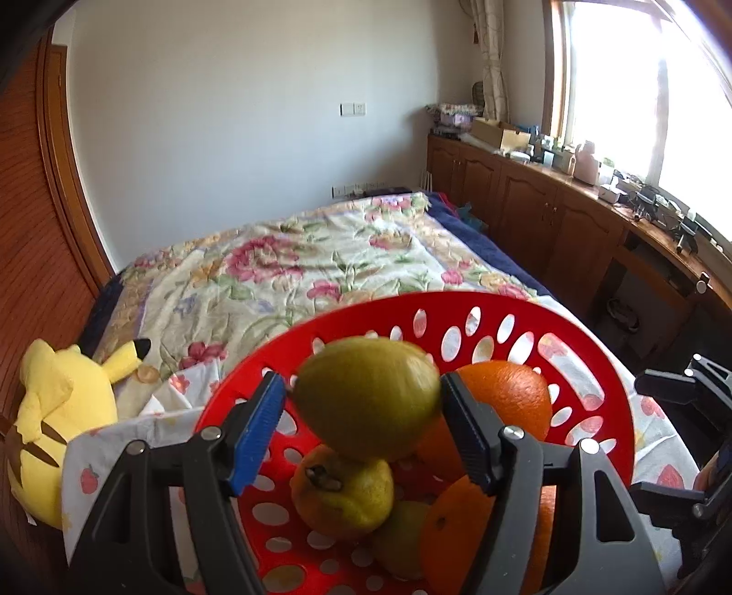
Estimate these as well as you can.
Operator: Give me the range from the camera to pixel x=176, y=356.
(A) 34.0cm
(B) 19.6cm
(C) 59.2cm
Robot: C
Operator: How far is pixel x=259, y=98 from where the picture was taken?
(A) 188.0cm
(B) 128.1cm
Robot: B
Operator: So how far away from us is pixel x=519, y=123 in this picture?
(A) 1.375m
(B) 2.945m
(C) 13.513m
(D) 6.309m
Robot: A
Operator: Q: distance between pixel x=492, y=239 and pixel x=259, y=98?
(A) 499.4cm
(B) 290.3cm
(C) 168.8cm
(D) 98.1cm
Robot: C
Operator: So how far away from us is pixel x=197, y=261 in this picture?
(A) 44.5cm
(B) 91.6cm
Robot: B
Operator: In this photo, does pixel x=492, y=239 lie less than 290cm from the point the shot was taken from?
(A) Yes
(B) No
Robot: A
